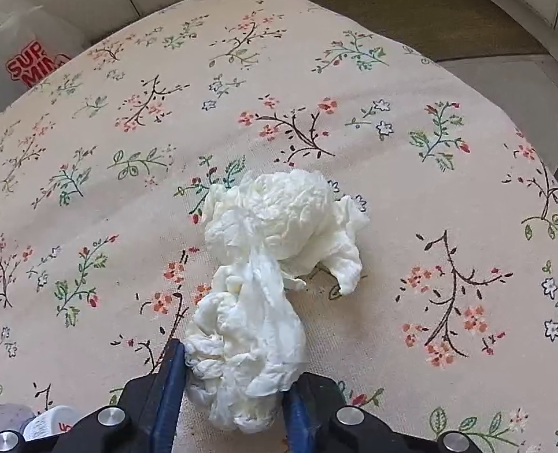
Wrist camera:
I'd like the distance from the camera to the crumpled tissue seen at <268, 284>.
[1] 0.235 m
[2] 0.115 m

2

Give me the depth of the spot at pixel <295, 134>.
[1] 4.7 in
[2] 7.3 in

2

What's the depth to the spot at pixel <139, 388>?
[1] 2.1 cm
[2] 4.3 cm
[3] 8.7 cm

3

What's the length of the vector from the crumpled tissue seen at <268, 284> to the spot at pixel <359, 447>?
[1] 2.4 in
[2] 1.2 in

1

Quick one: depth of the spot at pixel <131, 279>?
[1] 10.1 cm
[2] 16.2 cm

2

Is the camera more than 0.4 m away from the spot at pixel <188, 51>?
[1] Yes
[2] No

2

